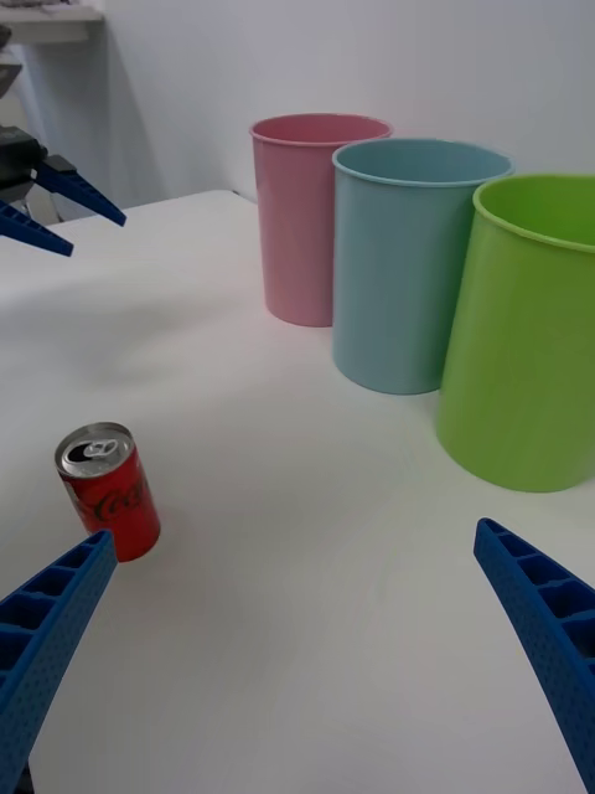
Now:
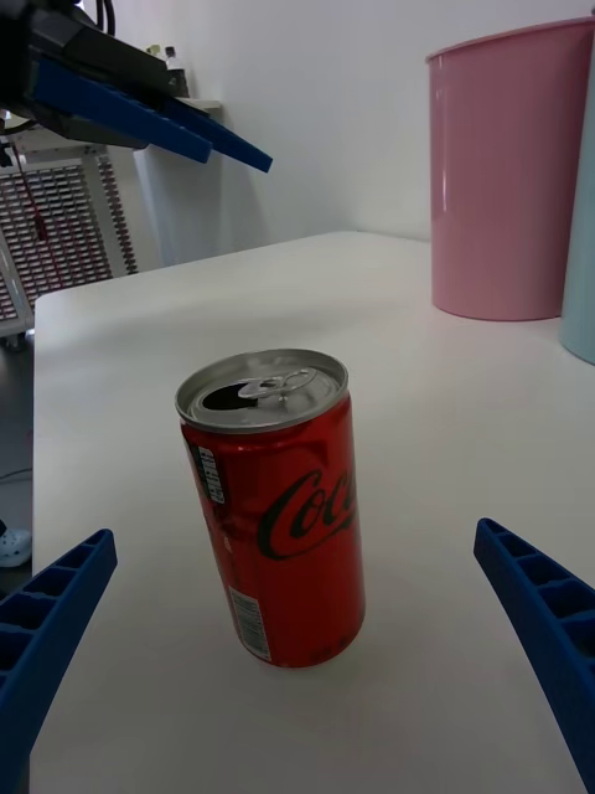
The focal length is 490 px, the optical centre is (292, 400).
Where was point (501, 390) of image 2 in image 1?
[278, 392]
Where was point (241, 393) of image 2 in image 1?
[85, 452]
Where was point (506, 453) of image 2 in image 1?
[261, 442]
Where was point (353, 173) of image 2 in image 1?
[230, 137]
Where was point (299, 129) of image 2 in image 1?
[182, 77]
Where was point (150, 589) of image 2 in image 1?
[49, 527]
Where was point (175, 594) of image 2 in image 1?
[63, 529]
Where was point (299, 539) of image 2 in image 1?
[113, 513]
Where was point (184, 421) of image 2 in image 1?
[58, 469]
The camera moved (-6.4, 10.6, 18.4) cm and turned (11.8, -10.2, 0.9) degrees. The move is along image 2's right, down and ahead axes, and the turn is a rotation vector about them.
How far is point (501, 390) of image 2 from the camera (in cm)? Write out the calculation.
Match in image 1: (278, 392)
Lens distortion: small
With the camera's turn undone = (278, 392) rotated by (-11.8, 10.2, -0.9) degrees = (367, 494)
Shift in x = 367 - 501 = -134 px
Pixels from centre = 367 - 292 = 75 px
Depth = (focal length × move right - pixels from centre × move ahead) / shift = (490 × (-6.4) - 75 × 18.4) / (-134) = (-3136 - 1380) / (-134) = -4516 / (-134) = 33.7 cm
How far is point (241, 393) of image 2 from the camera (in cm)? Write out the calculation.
Match in image 1: (85, 452)
Lens distortion: small
With the camera's turn undone = (85, 452) rotated by (-11.8, 10.2, -0.9) degrees = (177, 555)
Shift in y = 555 - 393 = 162 px
Pixels from centre = 555 - 400 = 155 px
Depth = (focal length × move down - pixels from centre × move ahead) / shift = (490 × 10.6 - 155 × 18.4) / 162 = (5194 - 2852) / 162 = 2342 / 162 = 14.5 cm
